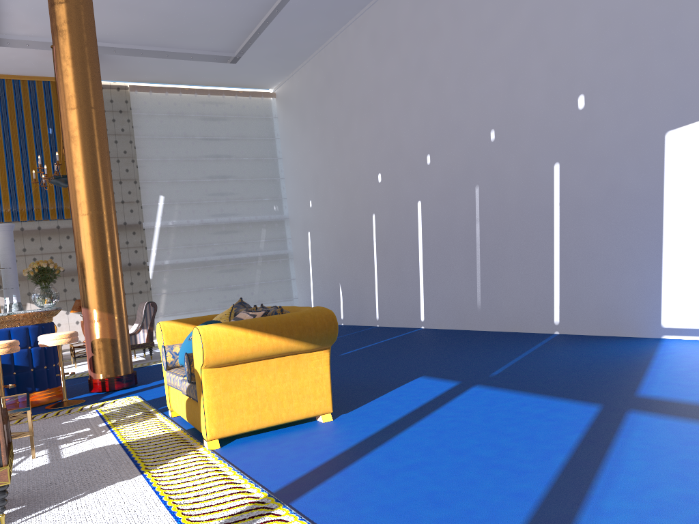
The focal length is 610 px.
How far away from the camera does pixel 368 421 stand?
4.31 metres

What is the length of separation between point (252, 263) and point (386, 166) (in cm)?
500

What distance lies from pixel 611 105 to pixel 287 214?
9.47m

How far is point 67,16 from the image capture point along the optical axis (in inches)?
281

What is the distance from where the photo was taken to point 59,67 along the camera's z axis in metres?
7.16

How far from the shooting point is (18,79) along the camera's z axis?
12.3 metres

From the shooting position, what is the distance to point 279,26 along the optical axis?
1138cm

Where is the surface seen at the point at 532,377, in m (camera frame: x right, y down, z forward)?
(1.46, 0.94, 5.21)

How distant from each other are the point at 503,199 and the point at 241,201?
7.78m

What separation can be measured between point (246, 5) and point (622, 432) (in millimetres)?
10030

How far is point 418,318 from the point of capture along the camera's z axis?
34.4ft

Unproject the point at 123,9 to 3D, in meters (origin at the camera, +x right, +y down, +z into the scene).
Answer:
(-4.15, -4.50, 10.49)

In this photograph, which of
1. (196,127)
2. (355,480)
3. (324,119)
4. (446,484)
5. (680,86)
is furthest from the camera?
(196,127)

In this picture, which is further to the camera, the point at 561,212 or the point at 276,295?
the point at 276,295

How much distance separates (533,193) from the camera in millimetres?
7899

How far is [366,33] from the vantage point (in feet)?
36.3

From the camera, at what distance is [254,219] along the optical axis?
47.8ft

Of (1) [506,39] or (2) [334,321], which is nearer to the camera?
(2) [334,321]

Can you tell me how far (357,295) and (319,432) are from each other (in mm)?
8174

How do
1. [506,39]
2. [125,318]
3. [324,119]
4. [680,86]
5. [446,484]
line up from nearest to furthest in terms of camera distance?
[446,484] → [680,86] → [125,318] → [506,39] → [324,119]

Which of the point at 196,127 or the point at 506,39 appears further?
the point at 196,127

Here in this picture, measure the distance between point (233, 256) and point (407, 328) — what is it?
5434 millimetres

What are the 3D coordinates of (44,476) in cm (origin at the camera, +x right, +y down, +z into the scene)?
(-200, 131, 382)
